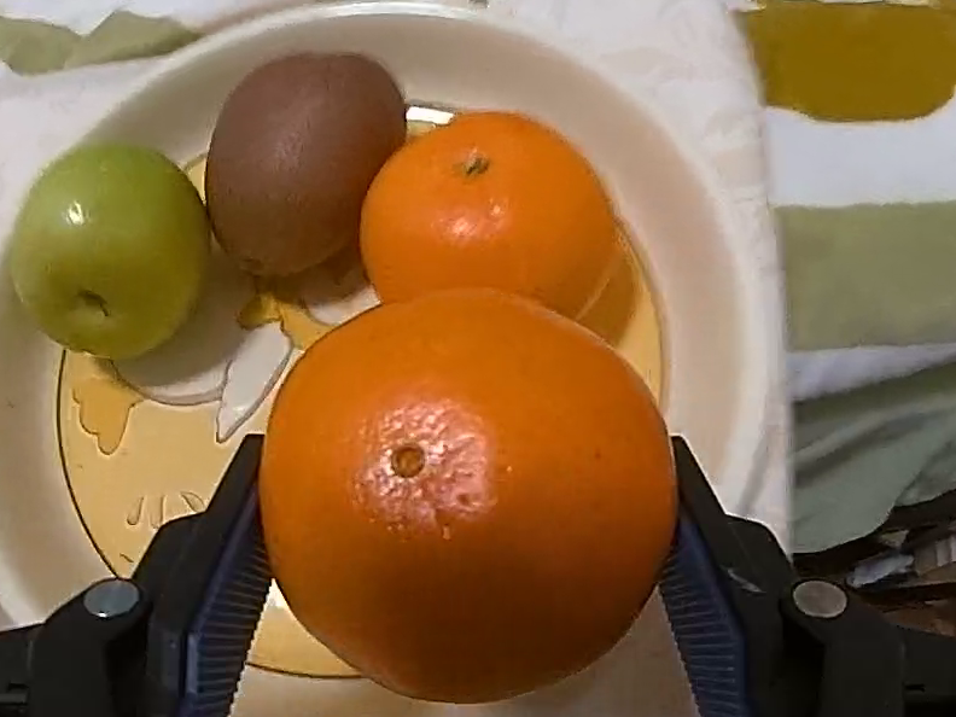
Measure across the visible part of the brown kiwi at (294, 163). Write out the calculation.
Real span: about 6.1 cm
Edges: (247, 273), (343, 52)
Apparent span = sqrt((343 - 247)^2 + (273 - 52)^2) = 241 px
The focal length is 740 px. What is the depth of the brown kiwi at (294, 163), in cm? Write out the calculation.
Distance from the camera = focal length * real span / apparent span = 740 * 6.1 / 241 = 18.7 cm
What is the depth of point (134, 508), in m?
0.168
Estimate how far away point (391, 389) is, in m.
0.089
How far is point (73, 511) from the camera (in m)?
0.165
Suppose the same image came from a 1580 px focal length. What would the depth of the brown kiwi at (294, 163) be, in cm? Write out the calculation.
Distance from the camera = focal length * real span / apparent span = 1580 * 6.1 / 241 = 40.0 cm
